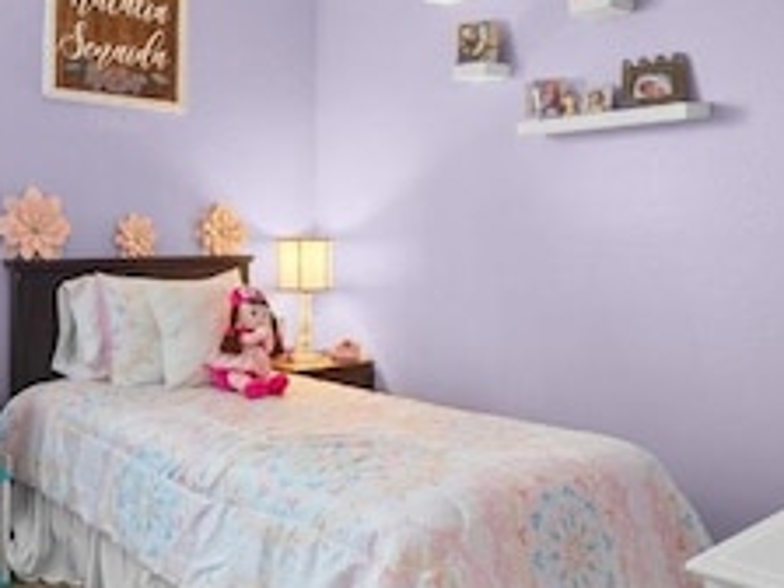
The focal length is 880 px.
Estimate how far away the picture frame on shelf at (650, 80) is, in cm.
315.8
